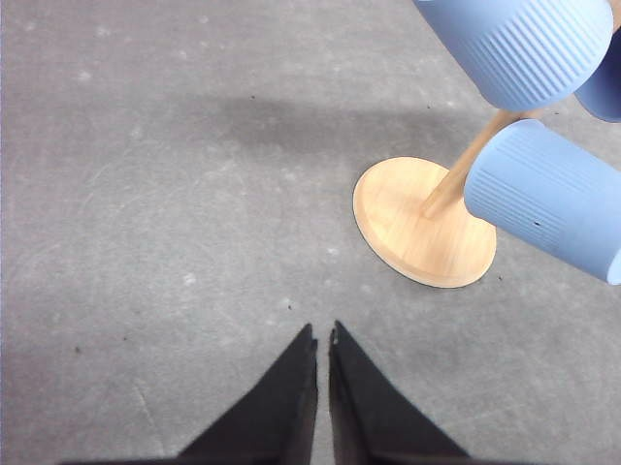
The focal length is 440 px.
Q1. how far away is the point at (421, 74) from the camera in this shot
Use centimeters. Answer in JSON.
A1. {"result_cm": 60.8}

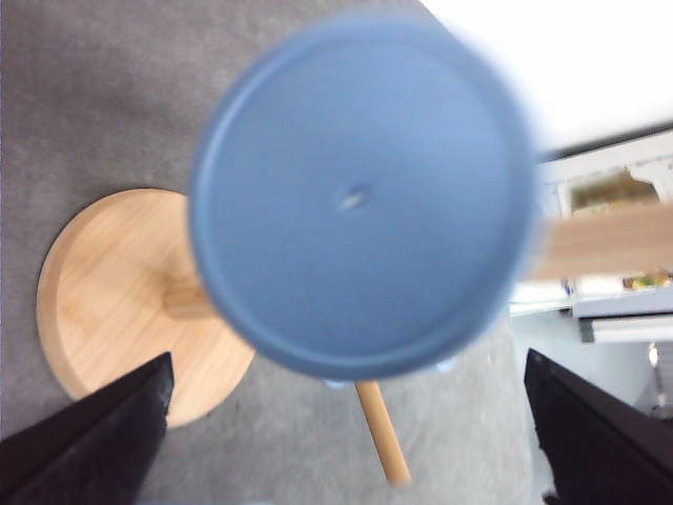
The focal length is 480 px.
Q2. how far away is the point at (426, 19) from the camera in this shot
Use centimeters. Answer in JSON.
A2. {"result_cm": 75.6}

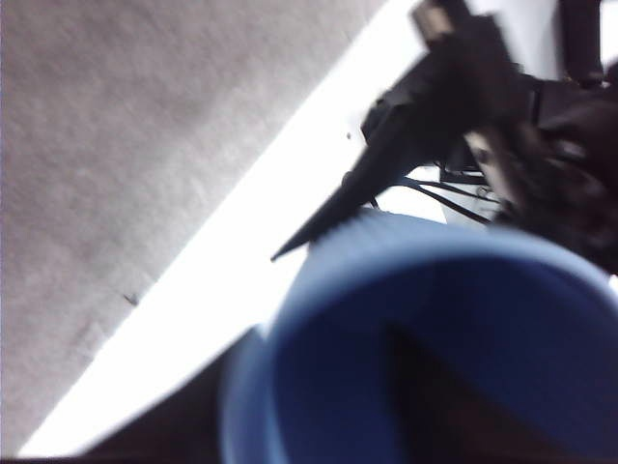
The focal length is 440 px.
Q3. how far away is the point at (369, 338) from the camera in this shot
Use centimeters. Answer in JSON.
A3. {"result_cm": 15.2}

